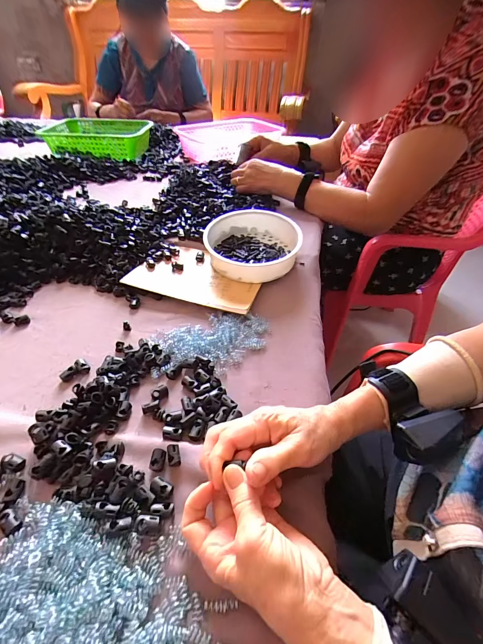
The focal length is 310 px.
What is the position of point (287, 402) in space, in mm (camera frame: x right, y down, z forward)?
(53, 93, 357)

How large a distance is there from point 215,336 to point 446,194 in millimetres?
582

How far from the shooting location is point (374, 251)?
697 millimetres

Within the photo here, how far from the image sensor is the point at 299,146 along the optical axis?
2.707ft

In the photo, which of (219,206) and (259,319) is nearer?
(259,319)

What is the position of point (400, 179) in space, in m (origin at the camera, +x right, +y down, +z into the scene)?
(0.304, -0.274, 0.588)

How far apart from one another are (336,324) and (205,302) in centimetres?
47.5

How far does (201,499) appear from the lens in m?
0.248

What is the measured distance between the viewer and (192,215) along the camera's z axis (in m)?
0.620

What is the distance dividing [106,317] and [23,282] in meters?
0.168

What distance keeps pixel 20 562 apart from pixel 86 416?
12.1cm

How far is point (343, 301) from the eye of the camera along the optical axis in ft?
2.589

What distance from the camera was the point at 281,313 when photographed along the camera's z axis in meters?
0.463

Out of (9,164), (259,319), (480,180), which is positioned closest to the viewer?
(259,319)

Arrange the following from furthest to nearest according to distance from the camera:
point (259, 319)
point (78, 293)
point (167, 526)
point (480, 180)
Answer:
1. point (480, 180)
2. point (78, 293)
3. point (259, 319)
4. point (167, 526)

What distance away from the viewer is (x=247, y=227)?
590mm

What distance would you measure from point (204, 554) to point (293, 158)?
898mm

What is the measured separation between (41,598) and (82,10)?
2623mm

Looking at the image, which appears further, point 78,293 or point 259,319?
point 78,293

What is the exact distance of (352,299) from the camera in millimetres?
786

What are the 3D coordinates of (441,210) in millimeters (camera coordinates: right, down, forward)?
(436, -243, 668)

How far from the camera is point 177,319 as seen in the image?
452 mm

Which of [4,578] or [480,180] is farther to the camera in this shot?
[480,180]
